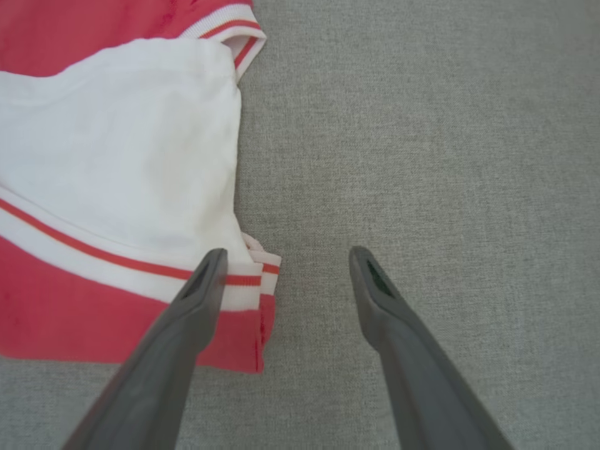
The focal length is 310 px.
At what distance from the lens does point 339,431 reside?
13.2 centimetres

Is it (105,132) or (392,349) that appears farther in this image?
(105,132)

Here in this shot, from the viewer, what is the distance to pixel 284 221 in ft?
0.49

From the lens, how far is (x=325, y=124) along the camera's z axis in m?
0.16

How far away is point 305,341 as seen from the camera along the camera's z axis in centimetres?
13.9

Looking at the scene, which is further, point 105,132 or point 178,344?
point 105,132

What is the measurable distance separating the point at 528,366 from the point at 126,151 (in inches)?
8.40

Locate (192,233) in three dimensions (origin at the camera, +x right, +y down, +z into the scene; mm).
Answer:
(-46, 4, 131)

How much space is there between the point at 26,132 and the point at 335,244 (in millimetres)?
157

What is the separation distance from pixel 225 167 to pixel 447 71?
0.448 ft

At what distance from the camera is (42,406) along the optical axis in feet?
0.42

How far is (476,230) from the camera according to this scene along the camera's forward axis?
15.5 cm

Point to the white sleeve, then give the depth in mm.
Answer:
(97, 150), 140 mm

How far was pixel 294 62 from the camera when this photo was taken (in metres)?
0.17

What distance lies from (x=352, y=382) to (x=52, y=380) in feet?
0.45

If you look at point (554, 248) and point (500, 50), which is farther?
point (500, 50)

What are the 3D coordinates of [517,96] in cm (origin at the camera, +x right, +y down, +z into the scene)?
(12.5, -7.4, 17.9)

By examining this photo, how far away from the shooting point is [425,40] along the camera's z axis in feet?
0.61
